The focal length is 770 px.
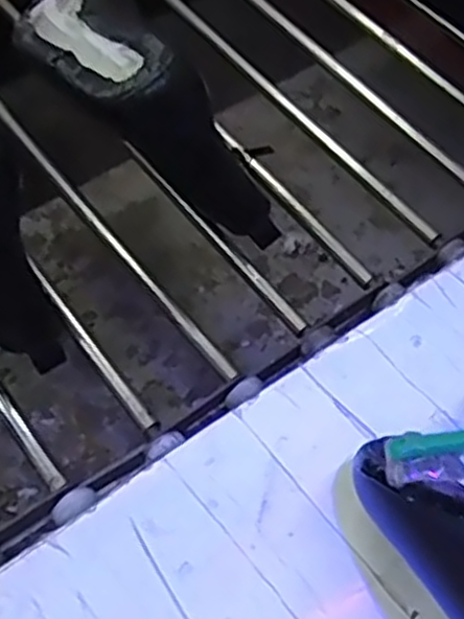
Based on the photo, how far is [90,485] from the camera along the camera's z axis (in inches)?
18.25

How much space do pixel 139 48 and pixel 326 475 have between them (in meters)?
0.285

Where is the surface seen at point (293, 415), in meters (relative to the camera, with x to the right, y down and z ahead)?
(0.035, 0.060, 0.438)

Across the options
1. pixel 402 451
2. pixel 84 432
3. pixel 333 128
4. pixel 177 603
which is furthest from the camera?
pixel 333 128

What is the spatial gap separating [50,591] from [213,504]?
0.089m

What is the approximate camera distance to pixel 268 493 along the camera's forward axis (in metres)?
0.417

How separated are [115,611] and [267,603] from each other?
2.93 inches

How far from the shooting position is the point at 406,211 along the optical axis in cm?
54.3

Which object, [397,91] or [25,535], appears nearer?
[25,535]

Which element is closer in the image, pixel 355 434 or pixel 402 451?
pixel 402 451

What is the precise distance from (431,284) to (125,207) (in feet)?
1.271

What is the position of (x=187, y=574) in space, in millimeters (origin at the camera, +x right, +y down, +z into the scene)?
(-21, 134, 399)

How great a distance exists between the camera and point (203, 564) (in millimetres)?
401

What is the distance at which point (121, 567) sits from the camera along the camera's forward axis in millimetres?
403

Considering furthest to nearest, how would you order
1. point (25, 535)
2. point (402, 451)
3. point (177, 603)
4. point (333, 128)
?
1. point (333, 128)
2. point (25, 535)
3. point (177, 603)
4. point (402, 451)

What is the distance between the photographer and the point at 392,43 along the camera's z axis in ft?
2.106

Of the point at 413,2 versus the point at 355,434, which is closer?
the point at 355,434

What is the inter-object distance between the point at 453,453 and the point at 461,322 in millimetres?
132

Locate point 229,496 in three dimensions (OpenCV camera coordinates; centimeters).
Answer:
(0.0, 10.0, 41.7)

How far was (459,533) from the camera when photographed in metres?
0.313

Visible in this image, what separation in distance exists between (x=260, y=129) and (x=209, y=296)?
21.8cm

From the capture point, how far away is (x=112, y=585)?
39.9 cm

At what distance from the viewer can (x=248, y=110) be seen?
82.6 cm
